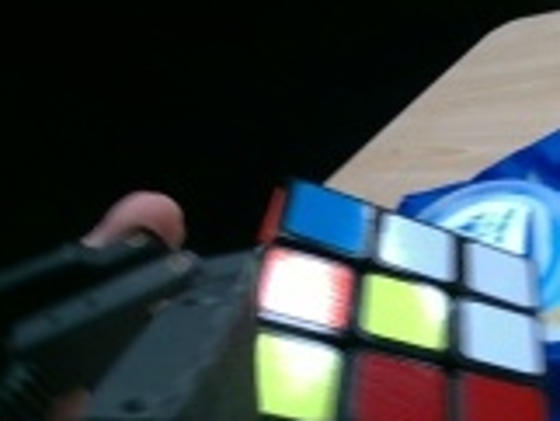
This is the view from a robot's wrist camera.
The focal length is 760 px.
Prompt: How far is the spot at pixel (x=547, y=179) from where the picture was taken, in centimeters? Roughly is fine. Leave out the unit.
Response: 35

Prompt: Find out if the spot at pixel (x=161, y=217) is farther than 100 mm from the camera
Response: yes

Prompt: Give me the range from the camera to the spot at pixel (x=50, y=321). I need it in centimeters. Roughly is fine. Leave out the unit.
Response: 20

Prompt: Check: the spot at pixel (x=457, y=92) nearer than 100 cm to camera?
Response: yes

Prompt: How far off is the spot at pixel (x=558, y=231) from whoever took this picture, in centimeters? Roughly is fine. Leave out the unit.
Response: 29

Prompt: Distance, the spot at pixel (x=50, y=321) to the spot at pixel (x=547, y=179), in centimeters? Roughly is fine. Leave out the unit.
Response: 25

